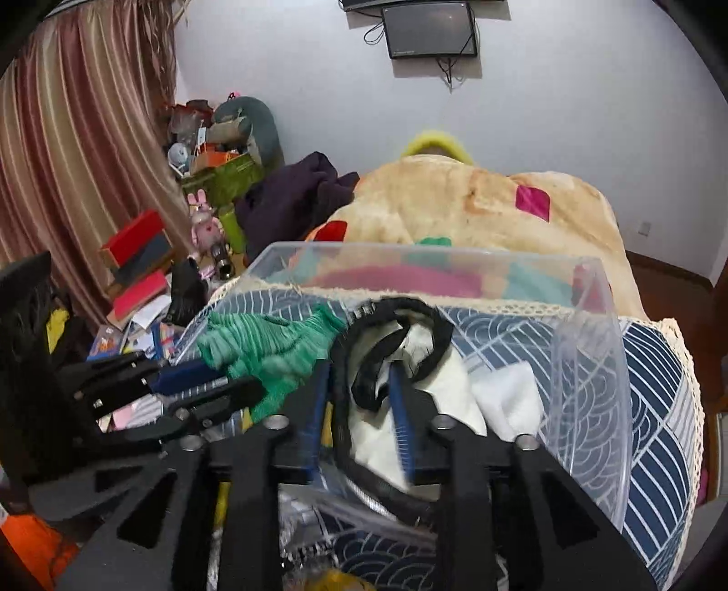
- I need to know: is the green glove at (x=269, y=346) over 0.21 meters from the camera? Yes or no?
- no
- the depth at the point at (x=363, y=178)? Reply in plain English.
- The point at (x=363, y=178) has a depth from the camera of 0.718 meters.
- Taking the point at (x=278, y=377) as the reference, how far behind it is the point at (x=404, y=135) in depth? Reply in plain English.
- Subtracting the depth of the point at (x=278, y=377) from that of the point at (x=404, y=135) gives 1.088 meters.
- Let me know the depth of the point at (x=345, y=290). Reply in plain English.
- In this image, the depth of the point at (x=345, y=290) is roughly 0.258 meters.
- From the point at (x=278, y=377), how far is the green glove at (x=269, y=346)? Reply in plain English.
- From the point at (x=278, y=377) to the green glove at (x=269, y=346) it is 0.019 meters.
- Which object has the greater depth, the point at (x=173, y=235) or the point at (x=299, y=217)? Reply in plain English.
- Of the point at (x=173, y=235) and the point at (x=299, y=217), the camera is farther from the point at (x=173, y=235).
- Give the depth of the point at (x=342, y=378) relative to the camera. Reply in plain English.
- Along the camera's viewing axis, the point at (x=342, y=378) is 0.114 meters out.
- How far off is the point at (x=299, y=217) from the point at (x=342, y=378)? Reply in plain English.
- Going straight from the point at (x=342, y=378) to the point at (x=299, y=217) covers 0.573 meters.
